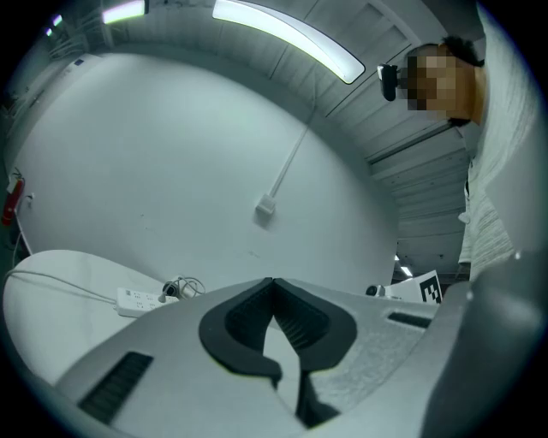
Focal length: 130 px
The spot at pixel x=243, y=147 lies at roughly 72.1 centimeters from the camera.
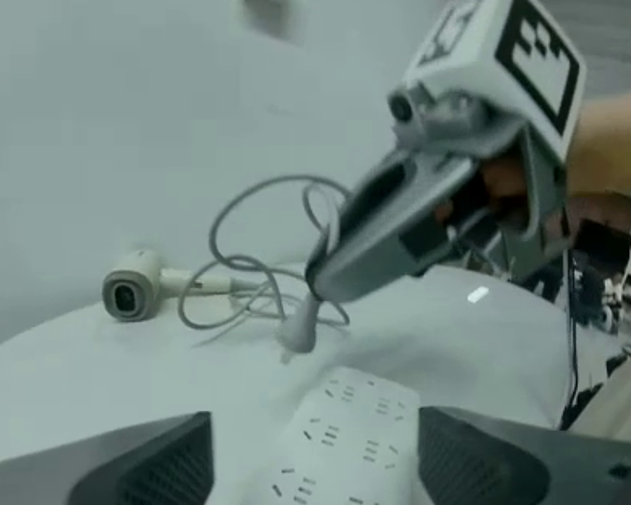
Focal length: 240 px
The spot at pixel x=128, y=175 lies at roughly 32.9 centimeters from the camera.
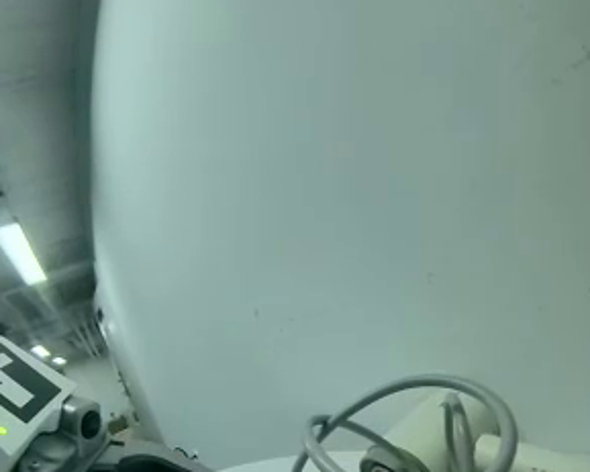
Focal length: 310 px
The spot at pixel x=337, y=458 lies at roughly 31.5 centimeters from the camera.
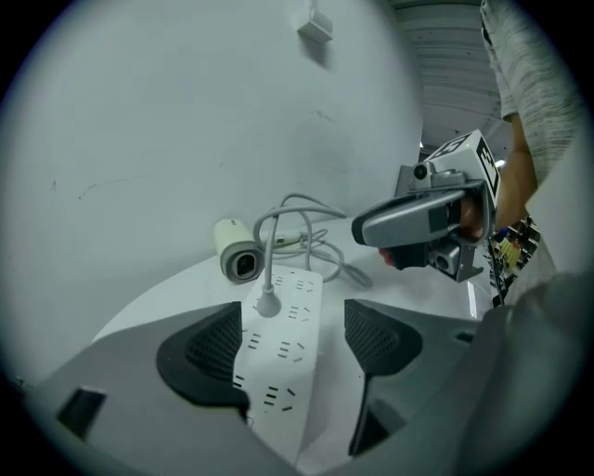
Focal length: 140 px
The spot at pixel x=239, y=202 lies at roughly 28.2 centimeters from the camera.
